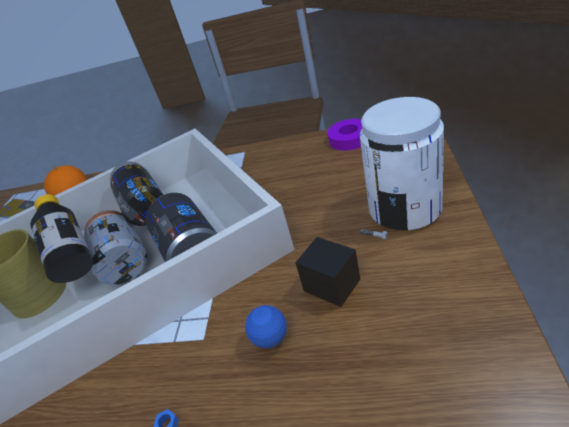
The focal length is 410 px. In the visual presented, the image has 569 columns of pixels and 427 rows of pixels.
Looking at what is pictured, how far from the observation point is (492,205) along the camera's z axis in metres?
1.709

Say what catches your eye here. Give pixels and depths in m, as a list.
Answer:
- mug [15, 275]: 0.497 m
- block [328, 270]: 0.425 m
- jar [133, 191]: 0.547 m
- can [176, 224]: 0.496 m

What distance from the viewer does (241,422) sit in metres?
0.373

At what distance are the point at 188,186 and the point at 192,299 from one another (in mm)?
273

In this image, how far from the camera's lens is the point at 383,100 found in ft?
8.550

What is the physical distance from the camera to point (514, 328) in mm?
388

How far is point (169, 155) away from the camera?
68.8 centimetres

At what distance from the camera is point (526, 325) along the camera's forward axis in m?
0.388

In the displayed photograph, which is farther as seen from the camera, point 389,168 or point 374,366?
point 389,168

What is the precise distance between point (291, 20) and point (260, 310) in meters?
1.449

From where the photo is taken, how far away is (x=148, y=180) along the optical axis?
0.578 m

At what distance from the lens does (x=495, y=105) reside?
226.8cm

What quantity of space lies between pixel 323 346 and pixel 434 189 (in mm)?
216

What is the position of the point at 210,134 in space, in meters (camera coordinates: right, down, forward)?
(-0.512, -0.543, 2.803)

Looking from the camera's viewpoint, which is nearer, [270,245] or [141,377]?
[141,377]

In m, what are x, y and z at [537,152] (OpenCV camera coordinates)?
(1.123, -0.271, 1.896)

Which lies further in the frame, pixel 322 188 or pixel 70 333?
pixel 322 188

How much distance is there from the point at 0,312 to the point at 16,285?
0.307 feet
